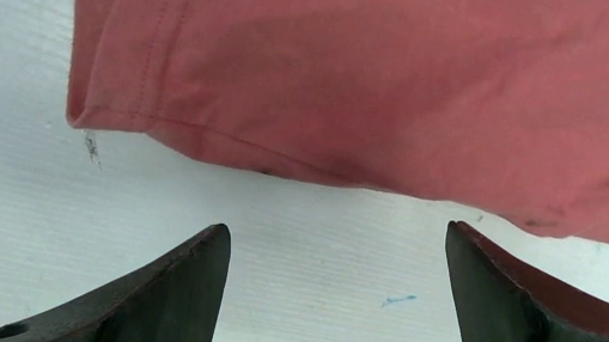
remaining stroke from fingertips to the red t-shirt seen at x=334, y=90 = 50 mm
